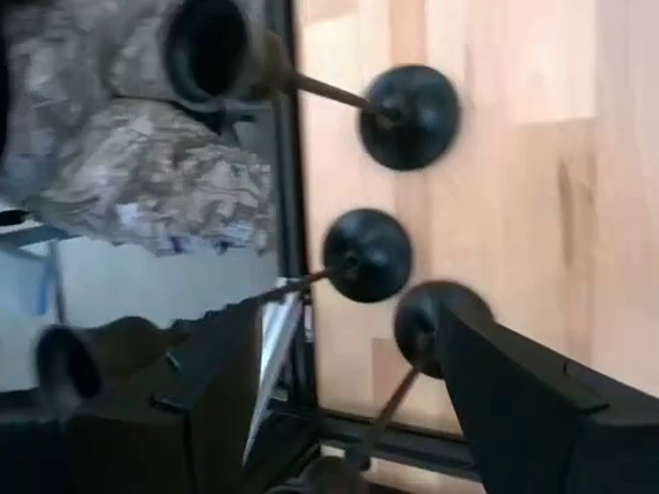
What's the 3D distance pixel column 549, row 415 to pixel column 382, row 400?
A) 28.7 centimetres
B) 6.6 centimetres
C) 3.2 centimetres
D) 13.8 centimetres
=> A)
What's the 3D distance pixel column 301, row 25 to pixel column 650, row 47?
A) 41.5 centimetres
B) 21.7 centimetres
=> B)
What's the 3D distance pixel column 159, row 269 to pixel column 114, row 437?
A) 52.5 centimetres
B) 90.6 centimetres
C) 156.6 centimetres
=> C)
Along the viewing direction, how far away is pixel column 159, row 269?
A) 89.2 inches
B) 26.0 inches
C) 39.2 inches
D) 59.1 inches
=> D)
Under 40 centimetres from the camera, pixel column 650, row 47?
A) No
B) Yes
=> B)
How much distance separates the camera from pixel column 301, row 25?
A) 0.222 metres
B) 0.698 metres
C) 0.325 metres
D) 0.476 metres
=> C)
